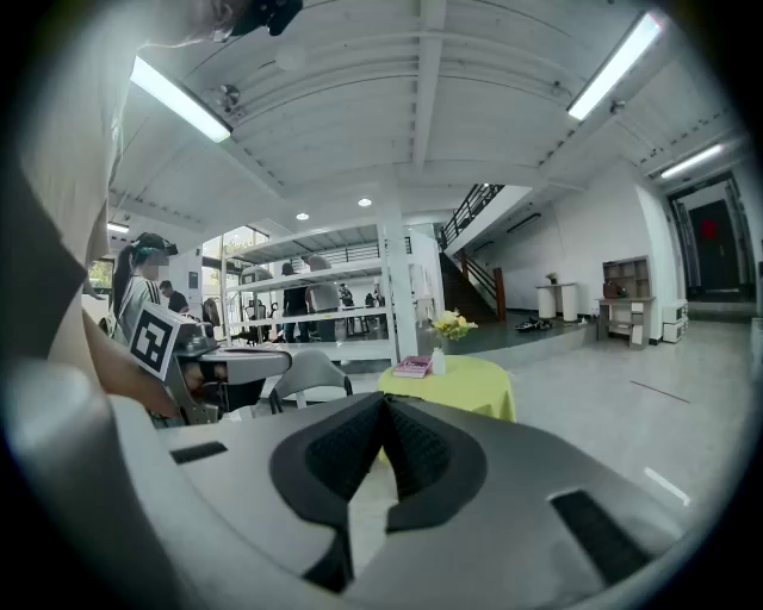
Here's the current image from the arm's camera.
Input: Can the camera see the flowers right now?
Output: Yes
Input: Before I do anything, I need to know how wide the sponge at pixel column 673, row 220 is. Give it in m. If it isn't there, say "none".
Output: none
